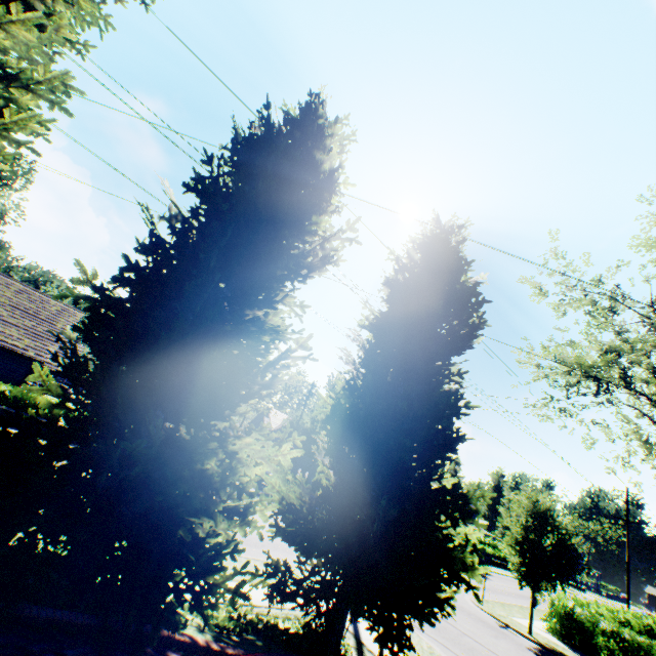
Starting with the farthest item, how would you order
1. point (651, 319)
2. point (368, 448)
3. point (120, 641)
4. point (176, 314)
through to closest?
point (651, 319) > point (368, 448) > point (176, 314) > point (120, 641)

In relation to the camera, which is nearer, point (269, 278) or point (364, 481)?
point (269, 278)

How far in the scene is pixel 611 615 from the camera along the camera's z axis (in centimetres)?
1980

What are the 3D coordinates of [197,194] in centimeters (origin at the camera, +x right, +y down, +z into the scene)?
(-247, -253, 620)

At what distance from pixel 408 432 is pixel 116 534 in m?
6.32

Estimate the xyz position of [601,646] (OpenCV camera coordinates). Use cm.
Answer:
(1260, 1468, 1512)

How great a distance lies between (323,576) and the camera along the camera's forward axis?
24.2 feet

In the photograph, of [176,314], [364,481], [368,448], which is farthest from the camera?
[364,481]

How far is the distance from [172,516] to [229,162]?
6.65 m

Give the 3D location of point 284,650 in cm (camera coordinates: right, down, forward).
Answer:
(-80, 590, 600)

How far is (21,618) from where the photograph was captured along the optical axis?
10.8 feet

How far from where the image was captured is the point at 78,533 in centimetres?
348

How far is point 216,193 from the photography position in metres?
6.34

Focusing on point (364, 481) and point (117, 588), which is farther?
point (364, 481)

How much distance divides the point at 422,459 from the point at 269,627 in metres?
4.95

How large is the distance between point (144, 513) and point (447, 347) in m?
7.87

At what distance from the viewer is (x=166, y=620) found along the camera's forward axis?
337 centimetres

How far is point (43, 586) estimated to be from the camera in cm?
388

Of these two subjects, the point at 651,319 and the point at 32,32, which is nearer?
the point at 32,32

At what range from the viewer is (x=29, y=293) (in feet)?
76.2

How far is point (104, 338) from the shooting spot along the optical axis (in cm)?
488

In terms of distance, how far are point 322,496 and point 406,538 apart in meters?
2.44

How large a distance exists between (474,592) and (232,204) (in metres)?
8.80
